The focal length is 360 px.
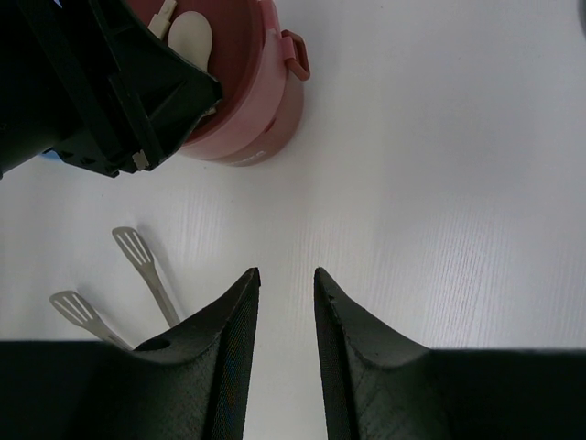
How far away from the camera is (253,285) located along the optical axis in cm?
13.1

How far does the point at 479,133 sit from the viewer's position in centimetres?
35.7

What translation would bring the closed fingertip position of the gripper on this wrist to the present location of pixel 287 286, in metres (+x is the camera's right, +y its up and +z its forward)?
(-0.003, -0.052, 0.259)

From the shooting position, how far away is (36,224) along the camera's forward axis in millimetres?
488

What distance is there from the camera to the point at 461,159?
1.187 feet

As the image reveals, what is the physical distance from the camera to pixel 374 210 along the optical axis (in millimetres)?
383

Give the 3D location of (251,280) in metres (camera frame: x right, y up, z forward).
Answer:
(-0.015, -0.021, 0.132)

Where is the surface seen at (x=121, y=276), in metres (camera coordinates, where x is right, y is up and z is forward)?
(-0.221, -0.068, 0.459)

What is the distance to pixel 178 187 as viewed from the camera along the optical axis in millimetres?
436

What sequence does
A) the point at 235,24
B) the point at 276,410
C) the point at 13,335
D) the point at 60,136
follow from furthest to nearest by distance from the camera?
the point at 13,335 > the point at 276,410 > the point at 235,24 > the point at 60,136

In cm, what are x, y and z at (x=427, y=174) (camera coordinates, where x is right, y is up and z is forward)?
(13.9, 5.0, 36.9)

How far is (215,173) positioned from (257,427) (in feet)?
1.00

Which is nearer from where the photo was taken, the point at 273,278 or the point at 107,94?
the point at 107,94

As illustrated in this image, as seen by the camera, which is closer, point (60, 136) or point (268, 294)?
point (60, 136)

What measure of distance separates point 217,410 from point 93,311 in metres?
0.48

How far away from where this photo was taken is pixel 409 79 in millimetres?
370

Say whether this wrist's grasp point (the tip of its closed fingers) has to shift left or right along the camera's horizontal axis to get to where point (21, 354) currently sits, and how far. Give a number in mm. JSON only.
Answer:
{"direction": "left", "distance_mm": 22}

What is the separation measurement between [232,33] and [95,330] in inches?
15.72

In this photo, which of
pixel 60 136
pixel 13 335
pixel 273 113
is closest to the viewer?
pixel 60 136

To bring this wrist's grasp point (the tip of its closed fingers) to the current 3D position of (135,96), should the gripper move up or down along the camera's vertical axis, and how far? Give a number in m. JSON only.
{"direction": "up", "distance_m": 0.077}

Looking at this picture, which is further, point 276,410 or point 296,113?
point 276,410

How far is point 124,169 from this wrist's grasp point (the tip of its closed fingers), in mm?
93

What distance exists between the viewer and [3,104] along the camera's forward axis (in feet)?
0.43

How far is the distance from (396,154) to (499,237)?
0.13 m

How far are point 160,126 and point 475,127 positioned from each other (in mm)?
306

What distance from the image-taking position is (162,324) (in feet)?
1.47

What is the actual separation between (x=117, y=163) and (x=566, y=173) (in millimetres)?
387
